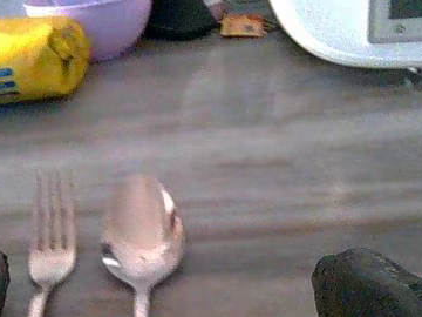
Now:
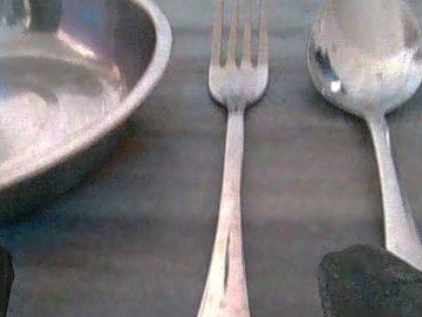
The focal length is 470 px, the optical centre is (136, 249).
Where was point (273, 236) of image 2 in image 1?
out of view
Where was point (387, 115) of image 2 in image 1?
[155, 286]
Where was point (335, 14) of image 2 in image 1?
[117, 208]
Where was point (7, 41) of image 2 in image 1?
out of view
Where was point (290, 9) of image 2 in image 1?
[103, 192]
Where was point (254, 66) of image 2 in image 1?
[64, 248]
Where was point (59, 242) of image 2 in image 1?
out of view
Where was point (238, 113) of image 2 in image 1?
[44, 293]
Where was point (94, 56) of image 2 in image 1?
out of view
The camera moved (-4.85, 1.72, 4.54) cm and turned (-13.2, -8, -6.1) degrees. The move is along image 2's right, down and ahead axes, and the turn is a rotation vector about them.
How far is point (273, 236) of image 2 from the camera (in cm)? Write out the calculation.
Same point in image 1: out of view, so can't triangulate
Depth by eye ≈ 13.5 cm
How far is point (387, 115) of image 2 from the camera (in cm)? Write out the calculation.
Same point in image 1: (155, 286)
Lens distortion: small
Without the rotation = (155, 286) rotated by (13.2, 8, 6.1) degrees = (224, 182)
Shift in x = 224 - 387 = -163 px
Pixels from centre = 224 - 136 = 88 px
Depth = (focal length · move right - pixels from centre · move ahead) / shift = (470 · (-4.85) - 88 · 4.54) / (-163) = (-2279.5 - 399.52) / (-163) = -2679.02 / (-163) = 16.4 cm
